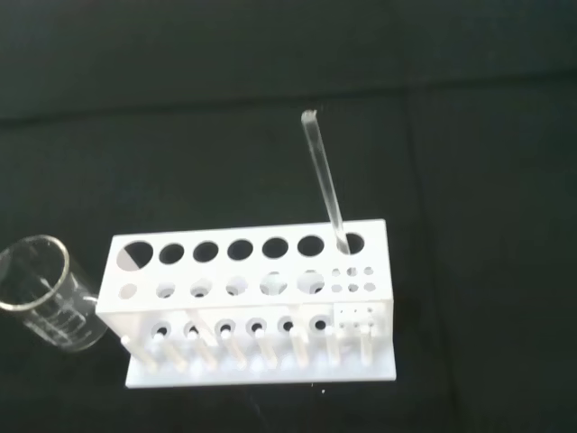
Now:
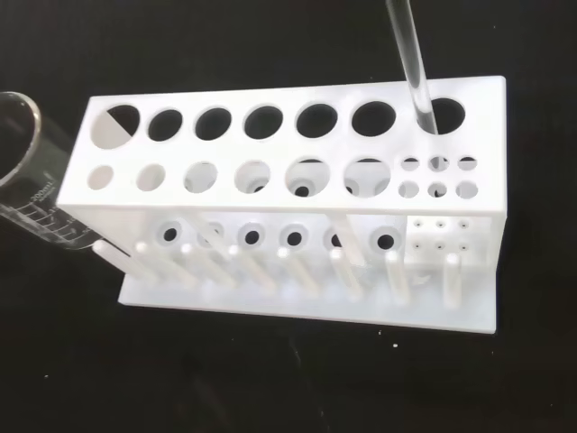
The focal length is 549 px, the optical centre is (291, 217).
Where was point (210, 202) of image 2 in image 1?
[210, 303]
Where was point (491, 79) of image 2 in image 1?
[377, 221]
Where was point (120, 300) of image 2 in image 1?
[127, 384]
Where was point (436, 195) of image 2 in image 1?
[352, 291]
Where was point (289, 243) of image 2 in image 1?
[253, 331]
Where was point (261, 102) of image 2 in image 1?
[238, 237]
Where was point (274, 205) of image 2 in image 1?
[254, 302]
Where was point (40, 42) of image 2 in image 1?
[35, 188]
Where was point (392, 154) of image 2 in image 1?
[324, 267]
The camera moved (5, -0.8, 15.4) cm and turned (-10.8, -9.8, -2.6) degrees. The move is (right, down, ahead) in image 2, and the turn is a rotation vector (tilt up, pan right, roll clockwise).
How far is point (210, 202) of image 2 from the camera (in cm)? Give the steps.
Match in image 1: (210, 303)
Lens distortion: small
With the camera's turn undone = (210, 303) rotated by (10.8, 9.8, 2.6) degrees = (304, 197)
Parallax in x = 304 - 210 = 94 px
Pixels from centre = 304 - 291 = 13 px
Depth = (focal length · move right - pixels from centre · move ahead) / parallax = (549 · 5 - 13 · 15.4) / 94 = (2745 - 200.2) / 94 = 2544.8 / 94 = 27.1 cm
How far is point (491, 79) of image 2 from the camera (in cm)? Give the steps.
Match in image 1: (377, 221)
Lens distortion: small
With the camera's turn undone = (377, 221) rotated by (10.8, 9.8, 2.6) degrees = (482, 120)
Parallax in y = 120 - 79 = 41 px
Pixels from centre = 120 - 217 = -97 px
Depth = (focal length · move down - pixels from centre · move ahead) / parallax = (549 · (-0.8) - (-97) · 15.4) / 41 = (-439.2 - (-1493.8)) / 41 = 1054.6 / 41 = 25.7 cm
